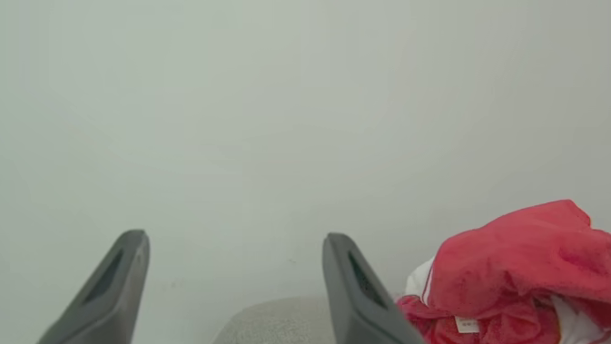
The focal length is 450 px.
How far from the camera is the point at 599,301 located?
0.929 ft

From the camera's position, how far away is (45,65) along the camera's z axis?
20.66 inches

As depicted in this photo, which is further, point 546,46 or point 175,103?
point 546,46

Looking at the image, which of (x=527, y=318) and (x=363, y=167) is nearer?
(x=527, y=318)

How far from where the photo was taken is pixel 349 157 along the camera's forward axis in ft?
2.172

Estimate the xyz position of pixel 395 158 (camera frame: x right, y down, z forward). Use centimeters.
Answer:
(12.8, -1.9, 67.9)

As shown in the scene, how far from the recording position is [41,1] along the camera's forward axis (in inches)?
19.85

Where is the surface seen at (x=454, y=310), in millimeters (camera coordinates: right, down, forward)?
(99, 94, 305)

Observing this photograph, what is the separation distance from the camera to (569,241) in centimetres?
26.6

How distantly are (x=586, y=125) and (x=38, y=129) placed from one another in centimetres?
79.9

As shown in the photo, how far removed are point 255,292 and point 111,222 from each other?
25.3 cm

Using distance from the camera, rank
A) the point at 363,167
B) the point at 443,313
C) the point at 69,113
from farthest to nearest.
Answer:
1. the point at 363,167
2. the point at 69,113
3. the point at 443,313

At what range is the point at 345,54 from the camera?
61.4cm

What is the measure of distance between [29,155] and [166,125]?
0.624 feet

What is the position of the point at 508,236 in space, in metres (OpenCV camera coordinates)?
(0.127, 0.041, 0.295)

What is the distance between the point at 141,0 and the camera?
0.533 metres

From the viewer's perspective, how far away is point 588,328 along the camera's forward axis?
28.6 centimetres

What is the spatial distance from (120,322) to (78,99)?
550 millimetres

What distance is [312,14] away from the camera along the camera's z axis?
588mm

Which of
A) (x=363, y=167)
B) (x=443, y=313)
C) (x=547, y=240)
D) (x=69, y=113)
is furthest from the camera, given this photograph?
(x=363, y=167)

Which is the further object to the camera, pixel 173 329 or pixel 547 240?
pixel 173 329

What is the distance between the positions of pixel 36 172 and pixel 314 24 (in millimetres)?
421

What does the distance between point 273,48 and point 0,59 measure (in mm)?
344
